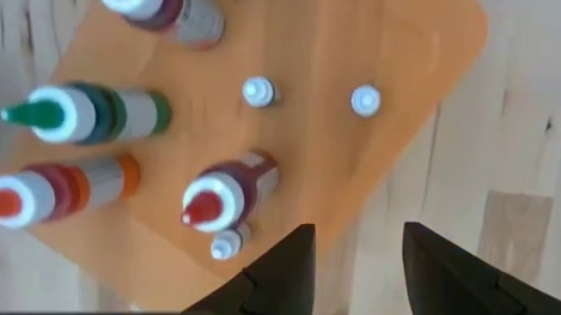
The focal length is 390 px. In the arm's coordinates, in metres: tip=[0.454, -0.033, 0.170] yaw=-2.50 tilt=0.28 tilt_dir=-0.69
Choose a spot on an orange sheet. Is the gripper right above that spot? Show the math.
Orange sheet: pixel (336, 28)
Where the gripper would land: (358, 183)
Error right in the picture ≈ -0.016 m
Error up in the picture ≈ 0.108 m
Picture right, in the arm's axes = (cos(yaw), sin(yaw)) = (cos(-2.50), sin(-2.50)) = (-0.801, -0.598)
Picture up, in the arm's axes = (-sin(yaw), cos(yaw)) = (0.598, -0.801)
Move = error right × picture right + error up × picture up = -0.016 × (-0.801, -0.598) + 0.108 × (0.598, -0.801) = (0.077, -0.077) m
Goal = tip + move = (0.454, -0.033) + (0.077, -0.077) = (0.531, -0.110) m
Distance to move = √(0.077² + (-0.077)²) = 0.109 m
Lined up (within 0.02 m)? 0.109 ≥ 0.02, so no
